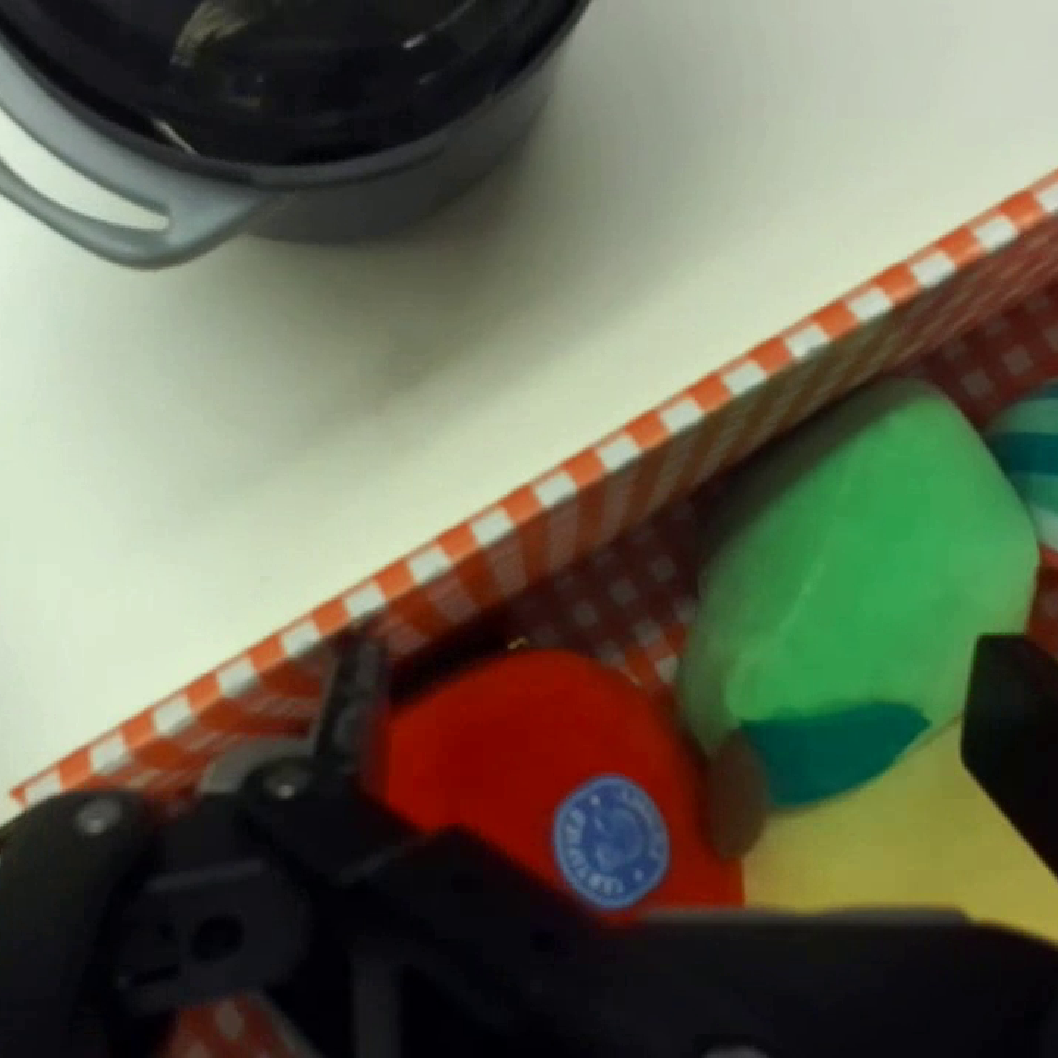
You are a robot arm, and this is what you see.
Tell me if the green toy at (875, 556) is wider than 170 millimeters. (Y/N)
N
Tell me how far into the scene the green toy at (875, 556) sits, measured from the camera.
0.193 meters
